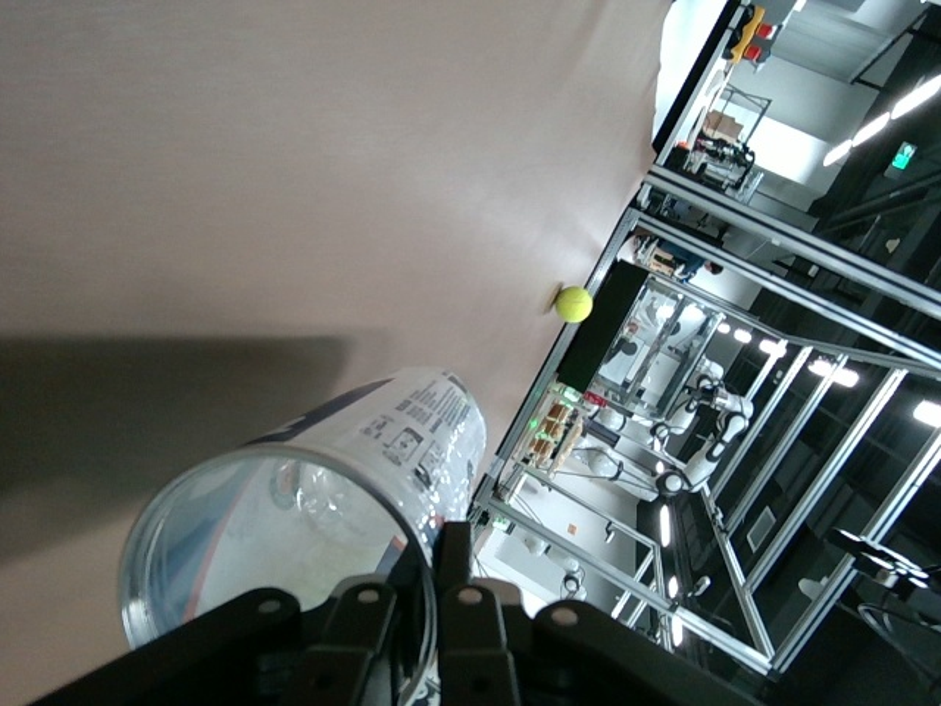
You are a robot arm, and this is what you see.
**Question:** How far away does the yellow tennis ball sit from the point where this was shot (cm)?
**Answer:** ~107.1 cm

